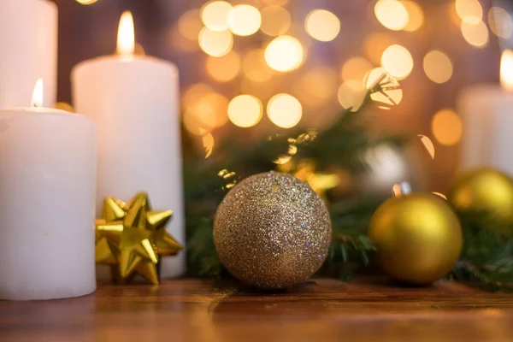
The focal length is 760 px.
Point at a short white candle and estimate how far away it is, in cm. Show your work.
Location: (136, 131)
Endpoints: (123, 15), (174, 274)
Apparent size = √((174 − 123)² + (274 − 15)²) = 264 px
Physical size ≈ 17.4 cm
Depth = focal length × physical size / apparent size = 760 × 17.4 / 264 = 50.1 cm
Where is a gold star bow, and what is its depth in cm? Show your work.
Location: (133, 238)
Endpoints: (119, 199), (151, 283)
Apparent size = √((151 − 119)² + (283 − 199)²) = 90 px
Physical size ≈ 5.5 cm
Depth = focal length × physical size / apparent size = 760 × 5.5 / 90 = 46.4 cm
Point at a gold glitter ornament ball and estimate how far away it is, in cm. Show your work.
Location: (272, 231)
Endpoints: (218, 208), (326, 254)
Apparent size = √((326 − 218)² + (254 − 208)²) = 117 px
Physical size ≈ 6.7 cm
Depth = focal length × physical size / apparent size = 760 × 6.7 / 117 = 43.5 cm
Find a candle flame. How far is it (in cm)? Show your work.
Location: (126, 35)
Endpoints: (126, 11), (126, 55)
Apparent size = 55 − 11 = 44 px
Physical size ≈ 3.0 cm
Depth = focal length × physical size / apparent size = 760 × 3.0 / 44 = 51.8 cm
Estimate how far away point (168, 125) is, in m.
0.517
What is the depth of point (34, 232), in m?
0.421
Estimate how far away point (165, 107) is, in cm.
51.4
